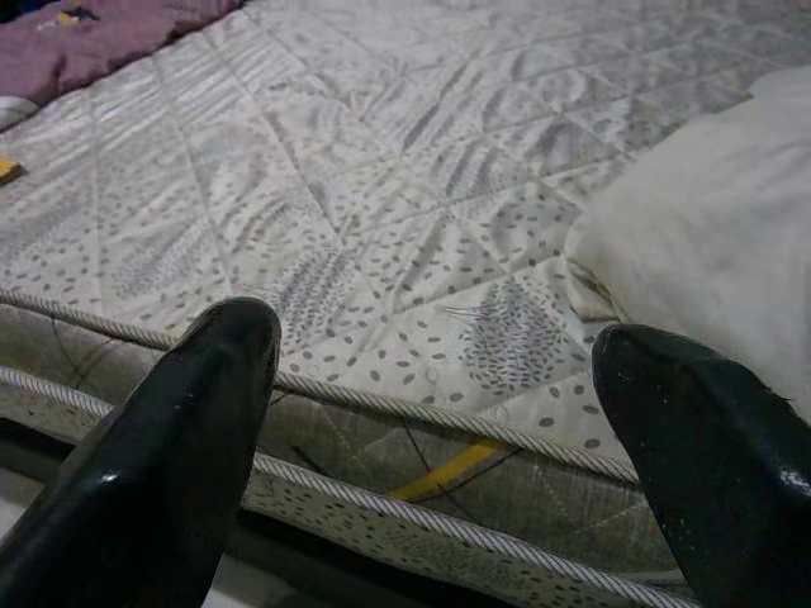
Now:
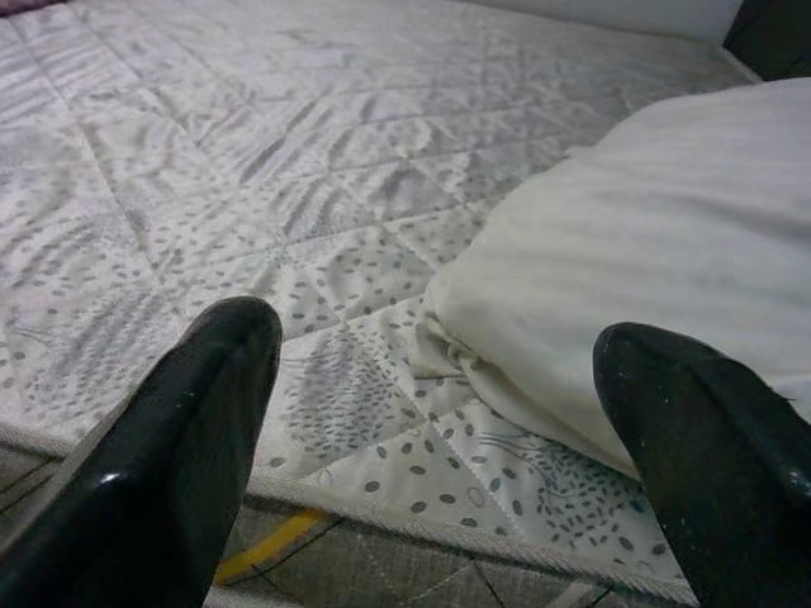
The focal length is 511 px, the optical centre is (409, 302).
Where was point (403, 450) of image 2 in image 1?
[575, 391]
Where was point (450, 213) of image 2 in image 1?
[611, 163]
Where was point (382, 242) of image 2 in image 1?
[541, 197]
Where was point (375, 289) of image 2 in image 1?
[538, 242]
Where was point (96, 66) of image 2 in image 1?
[271, 61]
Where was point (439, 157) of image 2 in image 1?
[595, 107]
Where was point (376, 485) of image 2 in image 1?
[551, 422]
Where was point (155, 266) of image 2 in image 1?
[337, 230]
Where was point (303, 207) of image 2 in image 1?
[462, 168]
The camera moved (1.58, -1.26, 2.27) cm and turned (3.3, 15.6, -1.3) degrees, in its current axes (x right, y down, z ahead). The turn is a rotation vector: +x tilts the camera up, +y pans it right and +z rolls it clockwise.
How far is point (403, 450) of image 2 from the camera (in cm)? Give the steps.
Match in image 1: (575, 391)
Lens distortion: small
With the camera's turn undone = (575, 391) rotated by (-3.3, -15.6, 1.3) degrees = (429, 419)
Shift in y = 419 - 450 = -31 px
Pixels from centre = 419 - 302 = 117 px
Depth = (focal length · move down - pixels from centre · move ahead) / shift = (511 · (-1.26) - 117 · 2.27) / (-31) = (-643.86 - 265.59) / (-31) = -909.45 / (-31) = 29.3 cm
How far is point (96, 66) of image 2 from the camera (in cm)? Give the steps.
Match in image 1: (271, 61)
Lens distortion: small
With the camera's turn undone = (271, 61) rotated by (-3.3, -15.6, 1.3) degrees = (118, 65)
Shift in x = 118 - 96 = 22 px
Pixels from centre = 118 - 409 = -291 px
Depth = (focal length · move right - pixels from centre · move ahead) / shift = (511 · 1.58 - (-291) · 2.27) / 22 = (807.38 - (-660.57)) / 22 = 1467.95 / 22 = 66.7 cm
